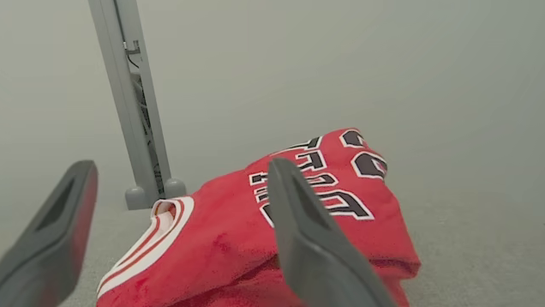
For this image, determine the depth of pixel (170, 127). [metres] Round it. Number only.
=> 0.73
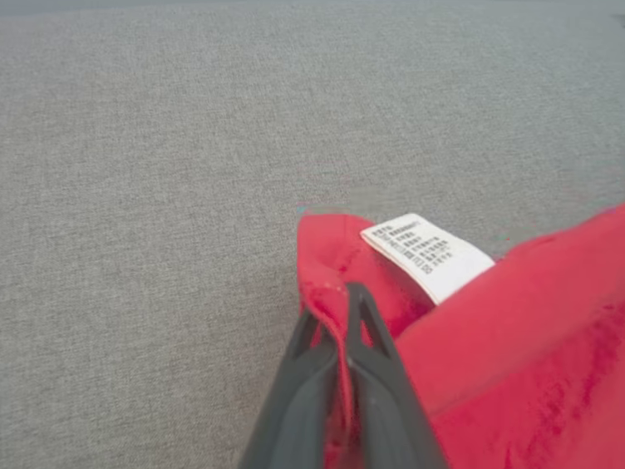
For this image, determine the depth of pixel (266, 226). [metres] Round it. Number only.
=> 0.21
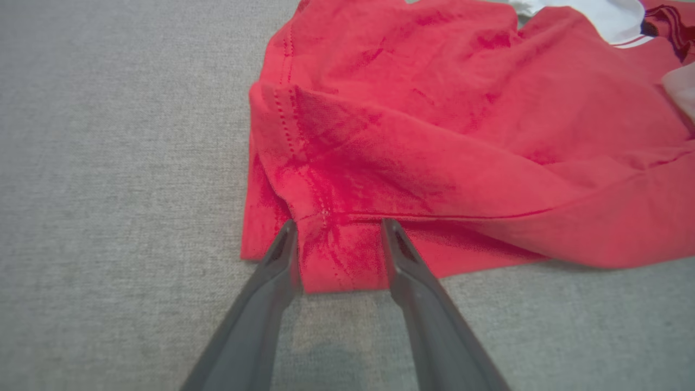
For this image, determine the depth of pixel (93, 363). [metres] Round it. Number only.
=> 0.09
